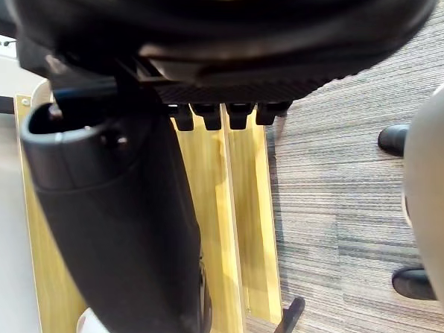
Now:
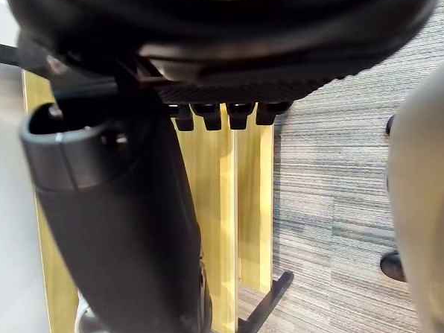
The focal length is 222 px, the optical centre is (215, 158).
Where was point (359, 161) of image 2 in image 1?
[356, 177]
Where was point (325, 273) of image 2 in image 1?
[337, 296]
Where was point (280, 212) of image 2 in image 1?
[283, 234]
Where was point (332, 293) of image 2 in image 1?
[347, 318]
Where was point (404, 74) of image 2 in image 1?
[388, 90]
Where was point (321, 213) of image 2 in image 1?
[325, 232]
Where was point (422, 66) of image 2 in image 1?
[405, 81]
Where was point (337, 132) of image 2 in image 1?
[330, 150]
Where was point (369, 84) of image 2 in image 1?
[355, 102]
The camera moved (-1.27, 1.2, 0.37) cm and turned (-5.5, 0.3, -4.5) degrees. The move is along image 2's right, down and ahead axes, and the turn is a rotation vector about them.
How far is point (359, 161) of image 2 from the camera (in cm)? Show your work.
Match in image 1: (356, 177)
Lens distortion: small
Corrected for the turn = (356, 177) rotated by (5.5, -0.3, 4.5) degrees = (352, 166)
Parallax in x = 352 - 359 = -7 px, too small to triangulate
Estimated depth ≈ 51.4 cm
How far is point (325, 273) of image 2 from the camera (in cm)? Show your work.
Match in image 1: (337, 296)
Lens distortion: small
Corrected for the turn = (337, 296) rotated by (5.5, -0.3, 4.5) degrees = (319, 276)
Parallax in x = 319 - 325 = -6 px, too small to triangulate
Estimated depth ≈ 57.3 cm
